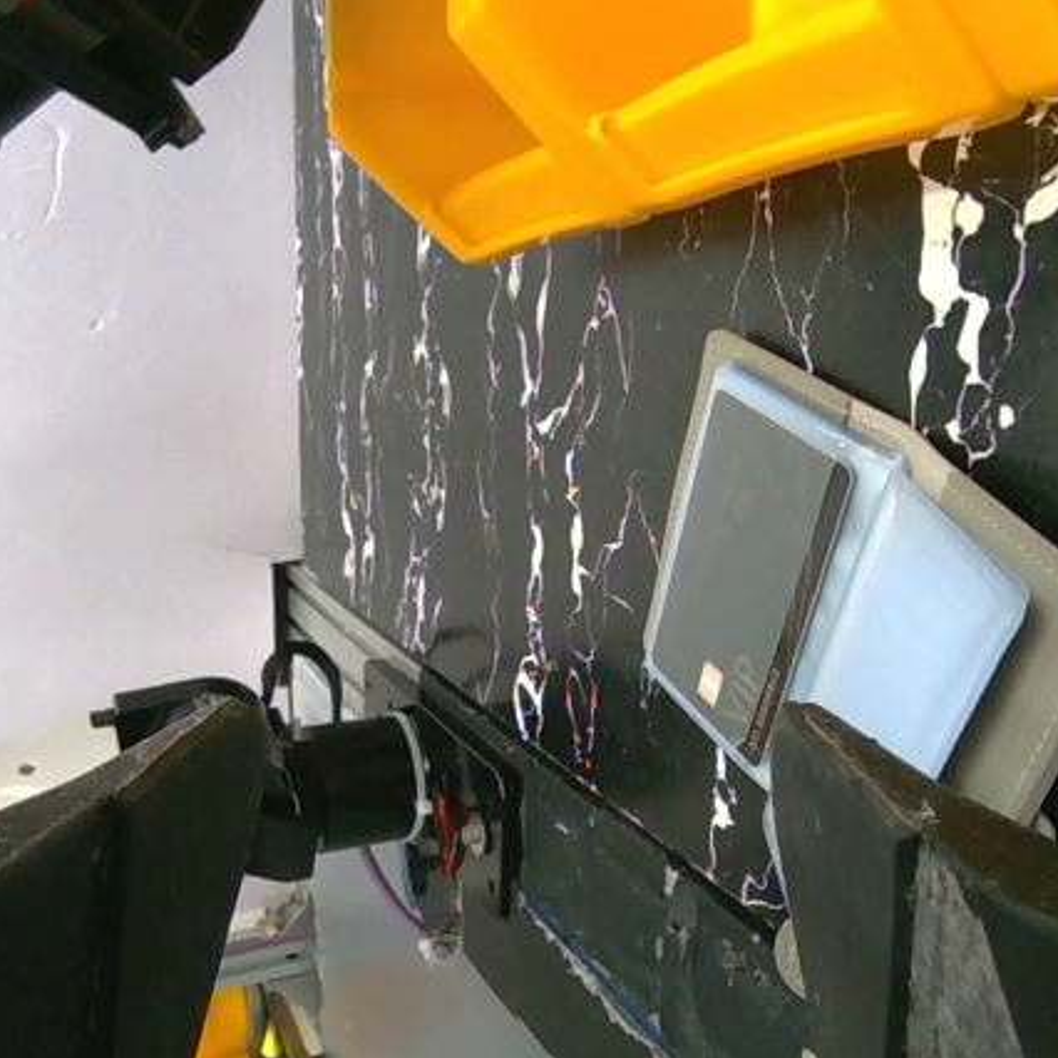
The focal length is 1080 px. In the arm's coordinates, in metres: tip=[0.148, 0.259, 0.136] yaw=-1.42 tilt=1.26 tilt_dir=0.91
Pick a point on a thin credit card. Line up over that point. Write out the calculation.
Thin credit card: pixel (771, 483)
Going straight down, the gripper lands at: (981, 673)
Gap right in the picture ≈ -0.083 m
Gap up in the picture ≈ 0.033 m
Picture right, in the arm's axes = (cos(yaw), sin(yaw)) = (cos(-1.42), sin(-1.42)) = (0.150, -0.989)
Picture up, in the arm's axes = (-sin(yaw), cos(yaw)) = (0.989, 0.150)
Move = gap right * picture right + gap up * picture up = -0.083 * (0.150, -0.989) + 0.033 * (0.989, 0.150) = (0.020, 0.087) m
New position = tip + move = (0.148, 0.259) + (0.020, 0.087) = (0.168, 0.346) m
Distance to move = sqrt(0.020^2 + 0.087^2) = 0.089 m
Lined up already (within 0.02 m)? 0.089 >= 0.02, so no
